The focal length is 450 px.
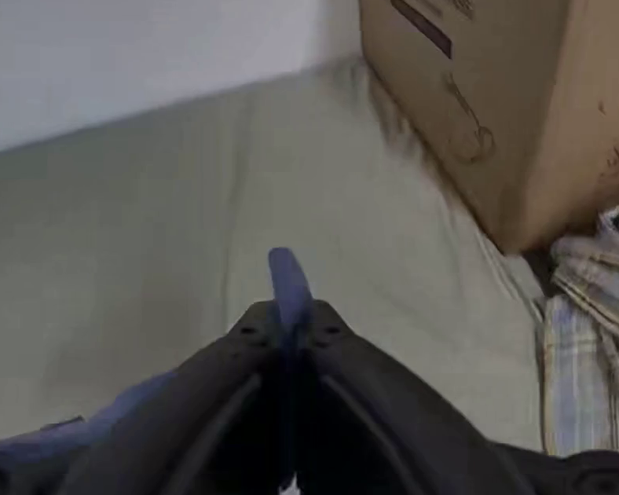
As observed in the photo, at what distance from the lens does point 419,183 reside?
26.64 inches

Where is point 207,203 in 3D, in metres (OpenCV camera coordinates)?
(-0.162, -0.066, 0.701)

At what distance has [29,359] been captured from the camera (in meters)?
0.544

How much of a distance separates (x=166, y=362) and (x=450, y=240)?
1.321 feet

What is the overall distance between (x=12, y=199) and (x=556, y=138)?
3.016 feet

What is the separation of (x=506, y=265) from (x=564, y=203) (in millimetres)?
111

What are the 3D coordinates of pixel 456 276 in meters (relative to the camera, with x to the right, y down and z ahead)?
(0.189, 0.043, 0.568)

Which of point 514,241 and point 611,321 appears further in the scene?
point 514,241

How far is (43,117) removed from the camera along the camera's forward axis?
0.846m

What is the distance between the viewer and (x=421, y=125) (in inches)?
28.83

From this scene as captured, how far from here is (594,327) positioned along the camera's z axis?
44.7 centimetres

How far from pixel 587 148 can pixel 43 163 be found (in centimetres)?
96.3

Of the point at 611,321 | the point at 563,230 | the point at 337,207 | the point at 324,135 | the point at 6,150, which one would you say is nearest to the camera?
the point at 611,321

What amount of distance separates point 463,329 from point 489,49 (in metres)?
0.331

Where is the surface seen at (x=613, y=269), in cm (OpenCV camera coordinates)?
(34.3, 4.6, 44.0)

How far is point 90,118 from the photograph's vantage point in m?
0.882

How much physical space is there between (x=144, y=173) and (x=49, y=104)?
1.053 ft

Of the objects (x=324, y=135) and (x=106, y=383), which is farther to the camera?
(x=324, y=135)

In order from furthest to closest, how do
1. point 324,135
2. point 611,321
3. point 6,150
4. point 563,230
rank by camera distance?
point 6,150, point 324,135, point 563,230, point 611,321

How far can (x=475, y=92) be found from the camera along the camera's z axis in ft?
1.715

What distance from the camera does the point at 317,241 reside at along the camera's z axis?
63.0 centimetres

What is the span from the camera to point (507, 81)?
443 mm

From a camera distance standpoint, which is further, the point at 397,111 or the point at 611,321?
the point at 397,111
